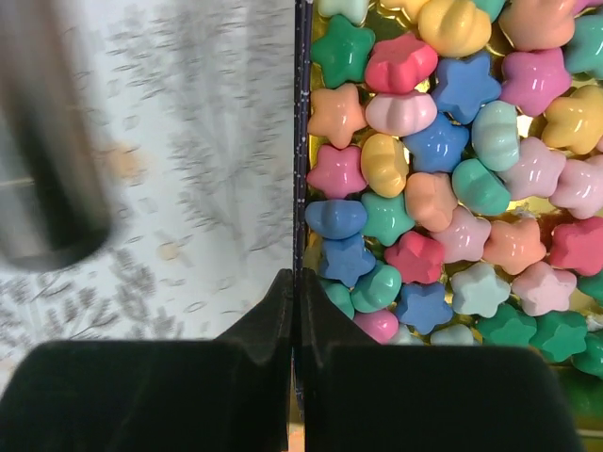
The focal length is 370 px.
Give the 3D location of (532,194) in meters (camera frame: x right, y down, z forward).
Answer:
(0.085, -0.013, 0.135)

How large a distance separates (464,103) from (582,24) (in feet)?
0.140

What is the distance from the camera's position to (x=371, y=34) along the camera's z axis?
127 mm

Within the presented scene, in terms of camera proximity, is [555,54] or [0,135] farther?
[0,135]

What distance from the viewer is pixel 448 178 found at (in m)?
0.142

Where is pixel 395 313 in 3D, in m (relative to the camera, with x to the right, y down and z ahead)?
(0.041, 0.036, 0.161)

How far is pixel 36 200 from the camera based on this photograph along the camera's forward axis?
0.614 feet

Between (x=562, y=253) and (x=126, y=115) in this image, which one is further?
(x=126, y=115)

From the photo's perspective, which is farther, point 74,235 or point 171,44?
point 74,235

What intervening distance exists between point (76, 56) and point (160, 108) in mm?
41

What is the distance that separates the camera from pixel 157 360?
33mm

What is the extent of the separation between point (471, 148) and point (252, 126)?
90 millimetres

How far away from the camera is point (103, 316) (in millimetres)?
212

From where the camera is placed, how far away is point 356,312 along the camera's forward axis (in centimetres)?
15.9

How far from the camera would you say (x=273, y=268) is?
18.9 centimetres

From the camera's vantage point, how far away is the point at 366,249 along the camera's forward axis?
0.152m

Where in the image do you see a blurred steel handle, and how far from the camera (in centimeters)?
(47, 141), 17.4 centimeters

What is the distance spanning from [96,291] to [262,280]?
0.096m
